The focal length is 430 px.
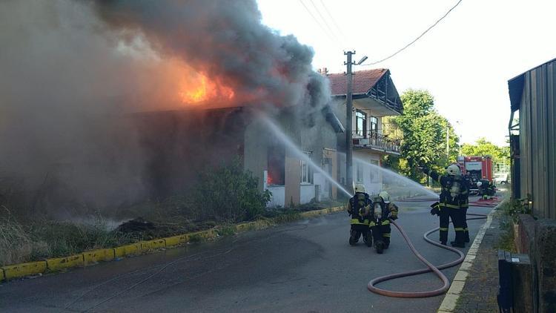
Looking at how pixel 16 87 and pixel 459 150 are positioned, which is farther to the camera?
pixel 459 150

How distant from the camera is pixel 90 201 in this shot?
11375mm

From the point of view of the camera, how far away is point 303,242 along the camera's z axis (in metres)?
8.46

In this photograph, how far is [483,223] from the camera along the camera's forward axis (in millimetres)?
11469

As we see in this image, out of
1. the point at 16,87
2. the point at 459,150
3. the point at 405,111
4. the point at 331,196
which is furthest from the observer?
the point at 459,150

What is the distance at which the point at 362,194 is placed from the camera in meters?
8.02

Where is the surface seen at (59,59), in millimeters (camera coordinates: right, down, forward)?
(-5559, -2463, 11070)

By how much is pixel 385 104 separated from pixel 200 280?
932 inches

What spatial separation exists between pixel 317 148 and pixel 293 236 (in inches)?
352

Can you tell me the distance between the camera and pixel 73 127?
39.0 ft

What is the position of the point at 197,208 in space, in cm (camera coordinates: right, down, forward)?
(-195, 127, 1053)

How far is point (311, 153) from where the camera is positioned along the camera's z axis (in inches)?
682

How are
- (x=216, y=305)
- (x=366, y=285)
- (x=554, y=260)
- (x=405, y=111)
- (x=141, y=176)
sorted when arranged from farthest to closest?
(x=405, y=111) → (x=141, y=176) → (x=366, y=285) → (x=216, y=305) → (x=554, y=260)

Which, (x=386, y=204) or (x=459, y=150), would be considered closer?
(x=386, y=204)

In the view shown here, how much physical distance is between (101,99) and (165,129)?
199 centimetres

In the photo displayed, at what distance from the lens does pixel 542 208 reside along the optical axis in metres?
4.99

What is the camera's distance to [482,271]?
5.56 meters

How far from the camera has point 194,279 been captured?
18.3ft

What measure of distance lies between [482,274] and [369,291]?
1.54 m

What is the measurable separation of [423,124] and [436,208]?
2798 centimetres

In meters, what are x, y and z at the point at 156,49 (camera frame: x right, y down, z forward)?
(-2.93, -2.58, 10.46)

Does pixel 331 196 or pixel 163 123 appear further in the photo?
pixel 331 196

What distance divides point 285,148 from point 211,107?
3.50 m
